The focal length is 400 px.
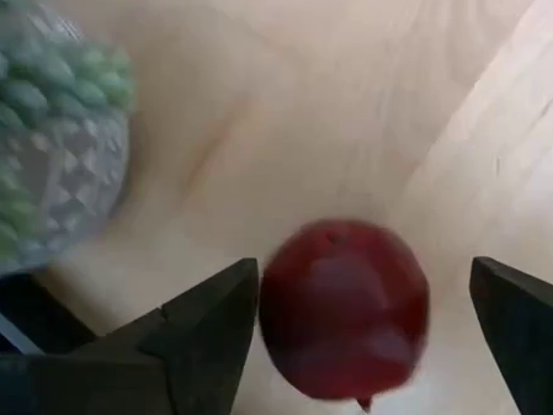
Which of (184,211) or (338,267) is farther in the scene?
(184,211)

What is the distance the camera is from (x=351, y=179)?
0.13 meters

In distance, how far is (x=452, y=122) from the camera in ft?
0.38

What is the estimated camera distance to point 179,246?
0.501 ft

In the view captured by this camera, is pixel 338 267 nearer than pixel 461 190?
Yes

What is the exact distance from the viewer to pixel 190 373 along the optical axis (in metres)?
0.07

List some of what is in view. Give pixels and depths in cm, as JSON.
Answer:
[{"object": "dark red fruit", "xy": [345, 308], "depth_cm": 9.3}]

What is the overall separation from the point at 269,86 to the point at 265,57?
0.01 metres

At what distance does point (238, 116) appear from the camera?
0.14 meters

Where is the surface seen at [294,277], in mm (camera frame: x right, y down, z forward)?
(5, 17, 99)

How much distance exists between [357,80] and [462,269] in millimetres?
69

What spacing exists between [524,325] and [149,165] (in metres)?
0.13

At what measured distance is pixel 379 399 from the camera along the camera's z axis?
0.420 ft

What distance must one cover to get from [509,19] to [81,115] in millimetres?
122

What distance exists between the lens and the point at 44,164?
0.10 metres

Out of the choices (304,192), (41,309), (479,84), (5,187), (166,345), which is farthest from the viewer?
(41,309)

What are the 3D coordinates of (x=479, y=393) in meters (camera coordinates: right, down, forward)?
(0.063, 0.058, 0.116)

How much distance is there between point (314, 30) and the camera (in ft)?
0.43
